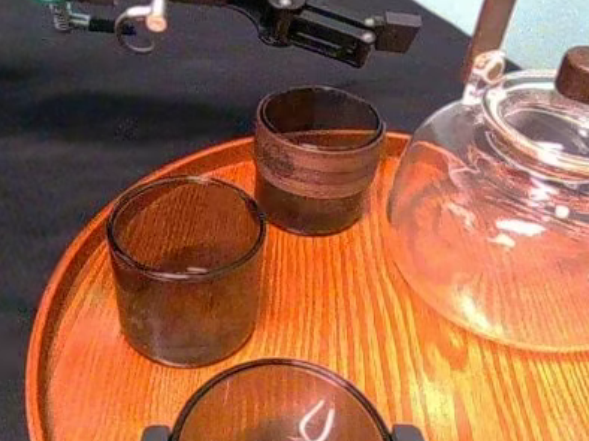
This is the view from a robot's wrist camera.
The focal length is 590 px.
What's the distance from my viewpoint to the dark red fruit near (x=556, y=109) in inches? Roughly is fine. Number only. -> can't see any dark red fruit
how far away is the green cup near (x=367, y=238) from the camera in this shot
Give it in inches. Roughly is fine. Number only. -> not in frame
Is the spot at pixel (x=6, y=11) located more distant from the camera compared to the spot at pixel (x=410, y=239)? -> yes
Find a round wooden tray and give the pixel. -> (x=556, y=425)
